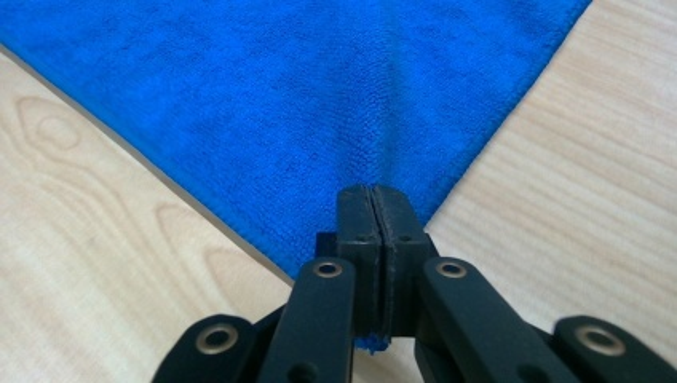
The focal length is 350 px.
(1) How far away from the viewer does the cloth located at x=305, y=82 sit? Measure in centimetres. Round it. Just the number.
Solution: 15
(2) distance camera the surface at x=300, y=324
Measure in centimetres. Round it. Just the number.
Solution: 6
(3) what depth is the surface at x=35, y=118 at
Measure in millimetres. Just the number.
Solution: 156
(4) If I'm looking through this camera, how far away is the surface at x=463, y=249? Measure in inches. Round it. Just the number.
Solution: 5
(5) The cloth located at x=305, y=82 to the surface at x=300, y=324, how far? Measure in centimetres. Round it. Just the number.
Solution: 11
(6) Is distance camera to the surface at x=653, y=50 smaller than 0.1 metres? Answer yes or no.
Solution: no
